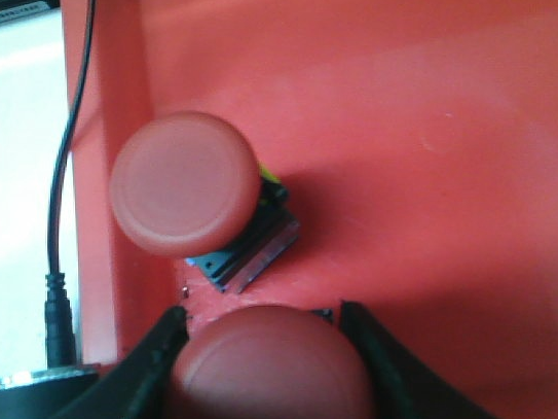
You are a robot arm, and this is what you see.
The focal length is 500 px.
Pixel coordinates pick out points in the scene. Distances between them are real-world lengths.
**Question:** What distance separates the point at 305,348 from the point at 363,49? Roughly is fine. Write numbers in words.
**Answer:** sixteen centimetres

**Question:** Work out how much farther the point at 253,6 lies from the camera than the point at 305,348 does. Roughly is fine. Write numbers in words.
**Answer:** fourteen centimetres

**Question:** What distance separates the point at 304,152 from the camera? Roughly is fine. Write numbers in words.
**Answer:** twenty-one centimetres

**Question:** How far does the point at 41,131 lie from the point of view of this shot? Roughly is fine. Write numbers in words.
**Answer:** twenty-three centimetres

